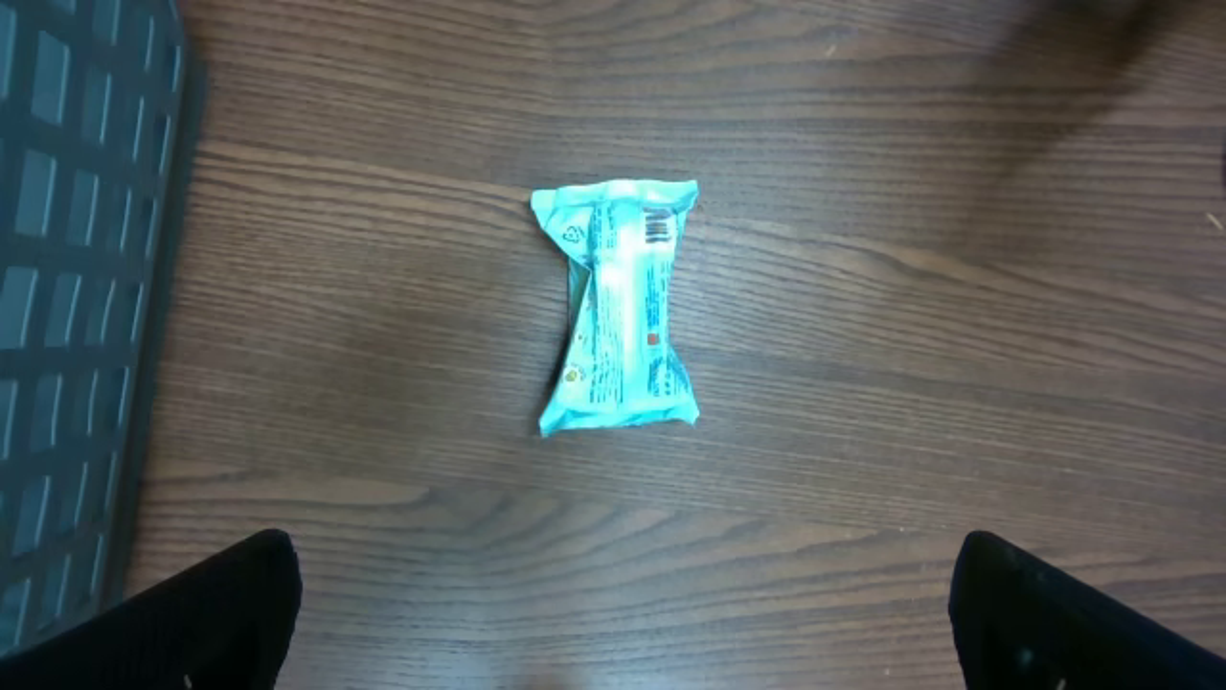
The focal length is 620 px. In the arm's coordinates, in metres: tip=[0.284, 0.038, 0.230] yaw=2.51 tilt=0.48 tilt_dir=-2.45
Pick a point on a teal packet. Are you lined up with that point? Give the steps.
Teal packet: pixel (615, 221)
Going straight down, the gripper lands at: (557, 418)
Gap right in the image ≈ 0.027 m
Gap up in the image ≈ 0.097 m
Image right, in the arm's axes = (cos(yaw), sin(yaw)) = (cos(2.51), sin(2.51)) = (-0.807, 0.590)
Image up, in the arm's axes = (-sin(yaw), cos(yaw)) = (-0.590, -0.807)
Move = gap right * image right + gap up * image up = 0.027 * (-0.807, 0.590) + 0.097 * (-0.590, -0.807) = (-0.079, -0.062) m
New position = tip + move = (0.284, 0.038) + (-0.079, -0.062) = (0.205, -0.024) m
Distance to move = sqrt((-0.079)^2 + (-0.062)^2) = 0.100 m
Lined up (within 0.02 m)? 0.100 >= 0.02, so no
